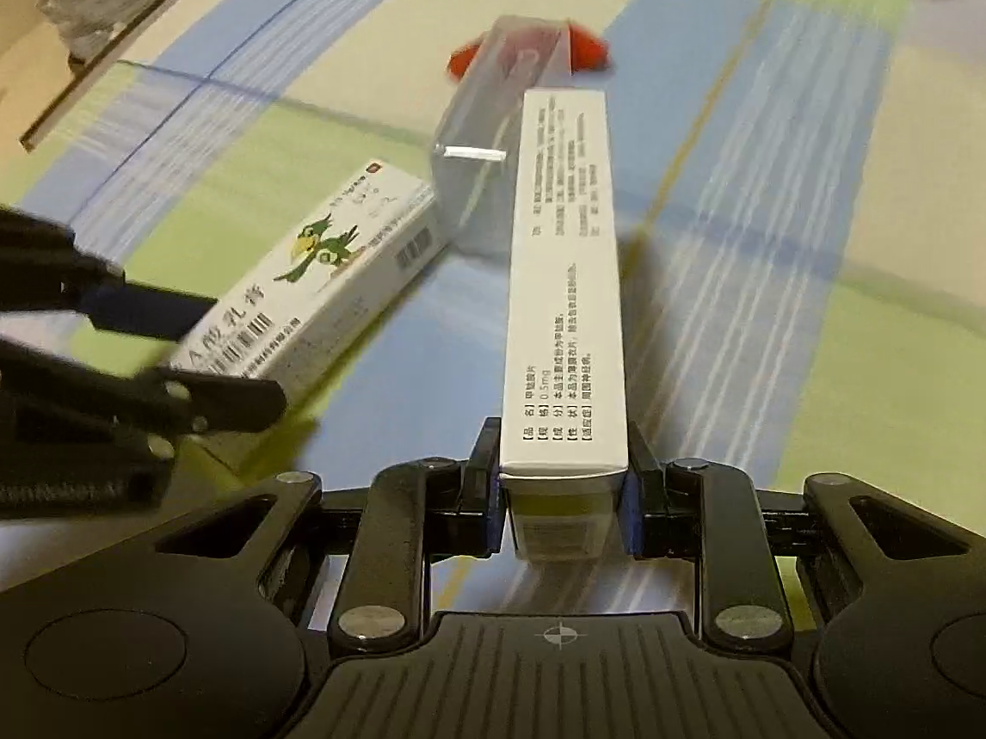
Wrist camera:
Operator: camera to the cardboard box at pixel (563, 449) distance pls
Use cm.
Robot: 10.5 centimetres.
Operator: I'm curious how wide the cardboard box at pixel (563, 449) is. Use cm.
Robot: 2.1 centimetres.
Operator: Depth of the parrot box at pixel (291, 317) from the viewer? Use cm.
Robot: 19.7 centimetres.
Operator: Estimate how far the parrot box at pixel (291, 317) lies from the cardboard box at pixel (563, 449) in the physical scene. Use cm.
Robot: 12.9 centimetres.
